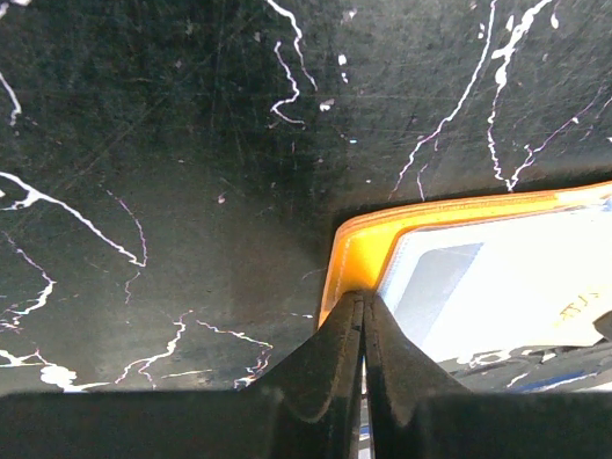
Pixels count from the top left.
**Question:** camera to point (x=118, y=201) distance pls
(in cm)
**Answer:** 9.6

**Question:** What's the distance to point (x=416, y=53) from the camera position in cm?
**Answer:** 8.1

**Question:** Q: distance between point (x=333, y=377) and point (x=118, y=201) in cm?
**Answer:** 5.0

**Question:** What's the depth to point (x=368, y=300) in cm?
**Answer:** 13.0

